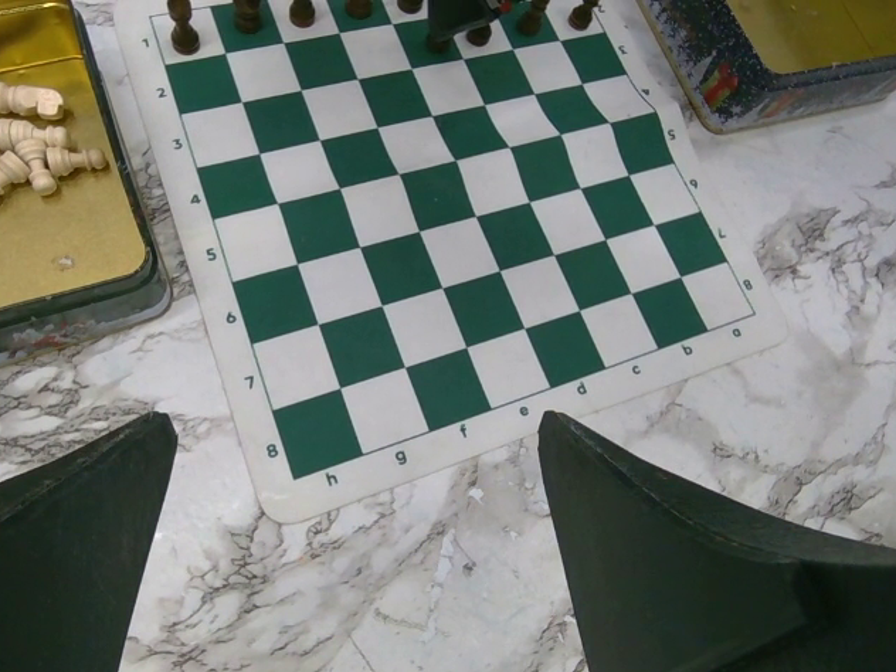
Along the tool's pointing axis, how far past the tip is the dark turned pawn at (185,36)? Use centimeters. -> Around 30 cm forward.
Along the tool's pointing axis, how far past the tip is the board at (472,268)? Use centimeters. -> Around 18 cm forward.
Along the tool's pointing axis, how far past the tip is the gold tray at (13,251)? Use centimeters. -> Around 16 cm forward.
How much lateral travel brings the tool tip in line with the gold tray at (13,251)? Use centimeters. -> It's 19 cm to the left.
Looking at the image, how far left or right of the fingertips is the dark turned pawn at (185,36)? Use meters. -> Just about 0.11 m to the left.
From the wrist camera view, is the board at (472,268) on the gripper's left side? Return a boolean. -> False
